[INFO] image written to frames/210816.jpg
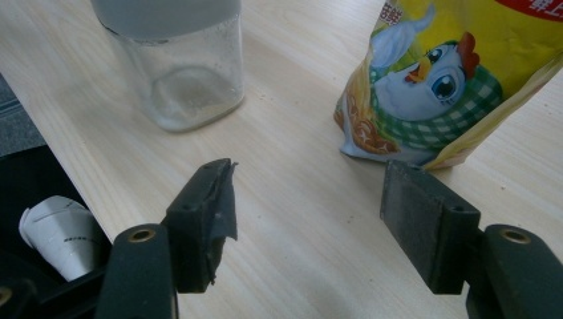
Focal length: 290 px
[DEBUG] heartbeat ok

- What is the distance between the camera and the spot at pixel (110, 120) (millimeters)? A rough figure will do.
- Around 202 millimeters
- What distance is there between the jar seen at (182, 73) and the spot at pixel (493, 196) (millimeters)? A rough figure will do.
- Around 201 millimeters
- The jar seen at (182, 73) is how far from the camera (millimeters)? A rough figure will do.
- Around 167 millimeters
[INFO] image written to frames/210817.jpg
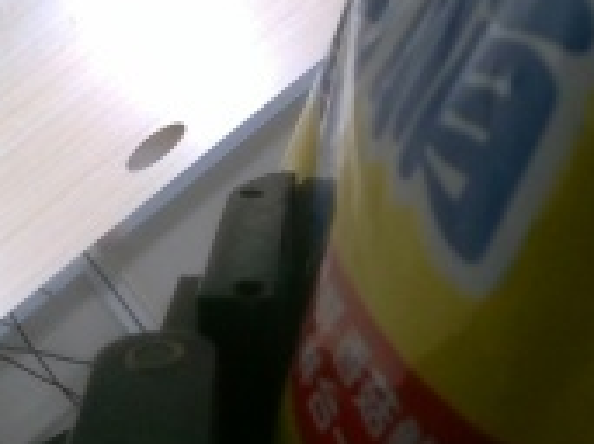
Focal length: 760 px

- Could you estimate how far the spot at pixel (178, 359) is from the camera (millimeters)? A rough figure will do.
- Around 78 millimeters
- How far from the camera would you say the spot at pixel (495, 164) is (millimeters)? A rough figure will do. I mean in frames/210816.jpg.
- Around 193 millimeters
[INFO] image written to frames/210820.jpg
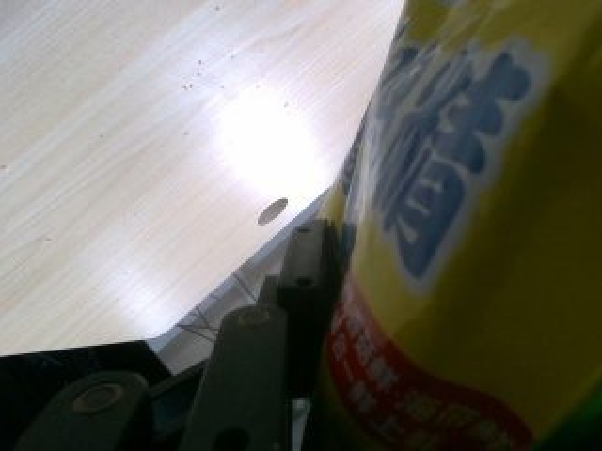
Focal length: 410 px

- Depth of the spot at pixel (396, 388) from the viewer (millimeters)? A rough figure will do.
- Around 62 millimeters
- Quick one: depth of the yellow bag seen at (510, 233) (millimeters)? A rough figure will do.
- Around 48 millimeters
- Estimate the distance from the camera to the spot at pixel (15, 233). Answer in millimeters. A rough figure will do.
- Around 285 millimeters
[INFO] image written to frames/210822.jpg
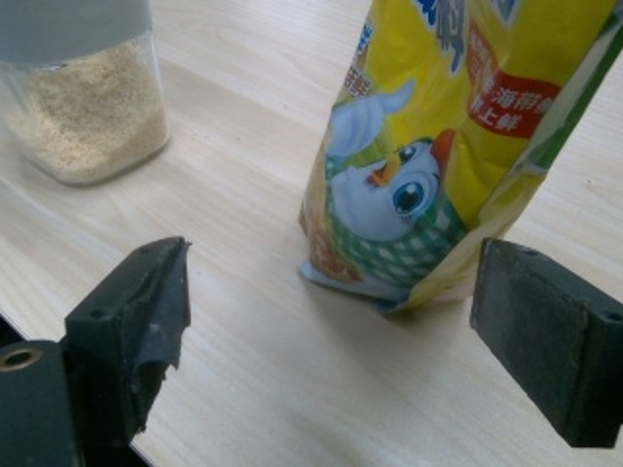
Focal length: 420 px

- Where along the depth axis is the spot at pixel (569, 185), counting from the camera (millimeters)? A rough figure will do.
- Around 248 millimeters
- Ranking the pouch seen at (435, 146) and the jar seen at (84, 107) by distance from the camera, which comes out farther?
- The jar
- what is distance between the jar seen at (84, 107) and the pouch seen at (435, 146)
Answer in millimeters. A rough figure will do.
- Around 161 millimeters
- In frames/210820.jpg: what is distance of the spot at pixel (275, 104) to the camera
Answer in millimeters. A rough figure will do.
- Around 357 millimeters
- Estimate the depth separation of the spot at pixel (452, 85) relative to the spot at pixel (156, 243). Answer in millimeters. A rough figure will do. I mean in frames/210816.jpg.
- Around 52 millimeters
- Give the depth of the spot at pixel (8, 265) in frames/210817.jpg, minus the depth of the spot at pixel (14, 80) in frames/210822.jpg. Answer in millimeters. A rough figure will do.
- 391 millimeters
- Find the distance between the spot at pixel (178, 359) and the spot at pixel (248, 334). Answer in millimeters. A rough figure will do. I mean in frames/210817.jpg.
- Around 13 millimeters
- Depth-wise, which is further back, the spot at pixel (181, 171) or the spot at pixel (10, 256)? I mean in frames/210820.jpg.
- The spot at pixel (181, 171)
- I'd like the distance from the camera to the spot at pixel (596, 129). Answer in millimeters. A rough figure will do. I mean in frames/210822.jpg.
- Around 288 millimeters
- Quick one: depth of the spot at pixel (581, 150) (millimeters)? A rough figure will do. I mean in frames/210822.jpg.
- Around 271 millimeters
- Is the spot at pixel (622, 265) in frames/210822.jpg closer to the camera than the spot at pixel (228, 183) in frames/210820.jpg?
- Yes
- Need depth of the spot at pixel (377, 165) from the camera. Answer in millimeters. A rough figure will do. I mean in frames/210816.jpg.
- Around 187 millimeters
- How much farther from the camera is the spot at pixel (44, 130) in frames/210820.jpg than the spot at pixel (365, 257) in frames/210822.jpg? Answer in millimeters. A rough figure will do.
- 90 millimeters
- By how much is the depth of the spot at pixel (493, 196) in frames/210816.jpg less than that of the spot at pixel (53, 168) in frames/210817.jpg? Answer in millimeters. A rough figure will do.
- 291 millimeters
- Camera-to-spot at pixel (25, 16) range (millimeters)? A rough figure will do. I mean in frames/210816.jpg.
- Around 291 millimeters
